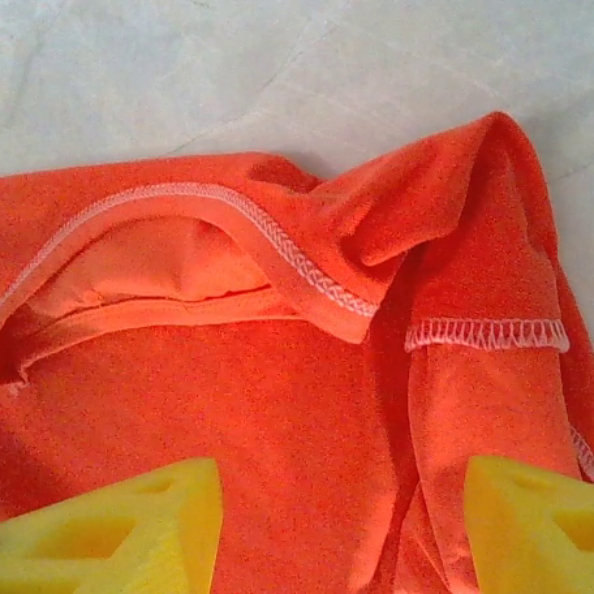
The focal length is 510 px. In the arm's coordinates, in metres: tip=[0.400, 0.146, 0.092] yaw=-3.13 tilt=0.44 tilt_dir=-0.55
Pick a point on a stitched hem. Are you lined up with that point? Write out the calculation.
Stitched hem: pixel (485, 332)
Where the gripper would land: (413, 372)
Gap right in the image ≈ 0.019 m
Gap up in the image ≈ 0.015 m
Image right, in the arm's axes = (cos(yaw), sin(yaw)) = (cos(-3.13), sin(-3.13)) = (-1.000, -0.012)
Image up, in the arm's axes = (-sin(yaw), cos(yaw)) = (0.012, -1.000)
Move = gap right × image right + gap up × image up = 0.019 × (-1.000, -0.012) + 0.015 × (0.012, -1.000) = (-0.019, -0.015) m
Goal = tip + move = (0.400, 0.146) + (-0.019, -0.015) = (0.381, 0.131) m
Distance to move = √((-0.019)² + (-0.015)²) = 0.024 m
Lined up (within 0.02 m)? 0.024 ≥ 0.02, so no
